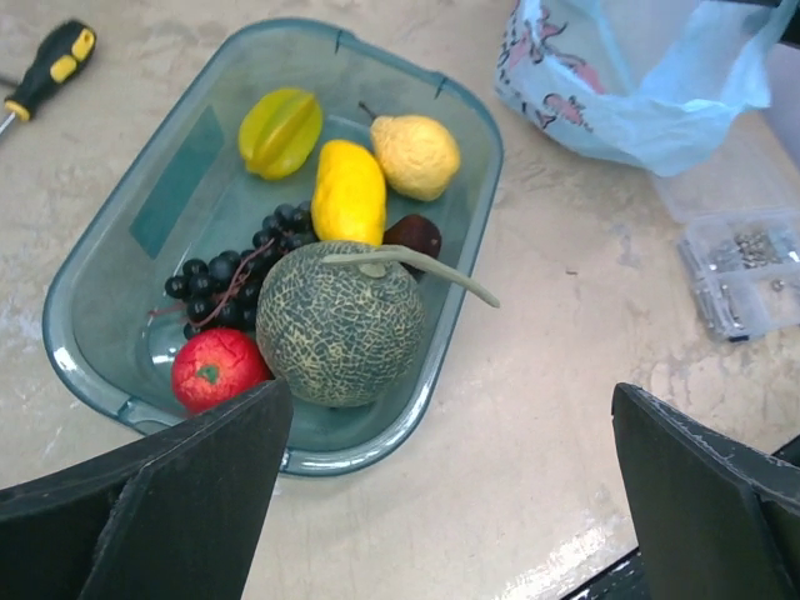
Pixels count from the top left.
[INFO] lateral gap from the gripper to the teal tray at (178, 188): left 22.3cm
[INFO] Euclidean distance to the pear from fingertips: 36.3cm
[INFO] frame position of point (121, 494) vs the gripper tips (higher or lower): lower
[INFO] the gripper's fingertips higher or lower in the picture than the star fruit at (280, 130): lower
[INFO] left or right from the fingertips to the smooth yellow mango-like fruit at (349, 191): left
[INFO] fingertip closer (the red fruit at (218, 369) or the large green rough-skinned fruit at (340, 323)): the large green rough-skinned fruit
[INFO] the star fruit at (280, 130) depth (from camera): 45.5cm
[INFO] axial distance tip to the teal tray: 26.1cm
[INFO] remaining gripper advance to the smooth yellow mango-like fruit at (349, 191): 28.8cm
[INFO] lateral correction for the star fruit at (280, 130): left
